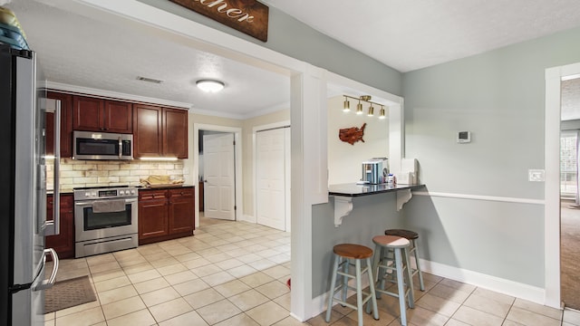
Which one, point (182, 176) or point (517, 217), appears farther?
point (182, 176)

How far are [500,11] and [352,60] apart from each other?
1.19 m

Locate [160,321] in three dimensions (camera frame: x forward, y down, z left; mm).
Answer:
(2285, 1323, 1074)

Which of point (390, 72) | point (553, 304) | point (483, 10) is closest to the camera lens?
point (483, 10)

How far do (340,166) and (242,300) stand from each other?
237 centimetres

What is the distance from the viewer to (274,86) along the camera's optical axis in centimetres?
398

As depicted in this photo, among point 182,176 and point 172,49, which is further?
point 182,176

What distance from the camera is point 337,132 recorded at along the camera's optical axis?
168 inches

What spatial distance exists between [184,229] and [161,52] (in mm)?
3163

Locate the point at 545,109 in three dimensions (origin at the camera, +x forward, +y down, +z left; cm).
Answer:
(253, -50, -235)

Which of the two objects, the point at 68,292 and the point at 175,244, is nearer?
the point at 68,292

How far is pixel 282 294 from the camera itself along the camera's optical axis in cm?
274

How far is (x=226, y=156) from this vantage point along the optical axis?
252 inches

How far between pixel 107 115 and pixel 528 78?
5410 millimetres

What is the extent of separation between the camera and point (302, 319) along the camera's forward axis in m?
2.26

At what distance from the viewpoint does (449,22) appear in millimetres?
2250

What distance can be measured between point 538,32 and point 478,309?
253cm

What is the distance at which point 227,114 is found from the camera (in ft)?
19.7

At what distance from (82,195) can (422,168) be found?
4585 millimetres

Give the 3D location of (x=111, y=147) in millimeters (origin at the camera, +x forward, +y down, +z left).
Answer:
(4344, -251, 2816)

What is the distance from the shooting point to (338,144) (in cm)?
426

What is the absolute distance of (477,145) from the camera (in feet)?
9.61

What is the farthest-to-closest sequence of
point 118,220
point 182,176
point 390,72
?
point 182,176 > point 118,220 > point 390,72
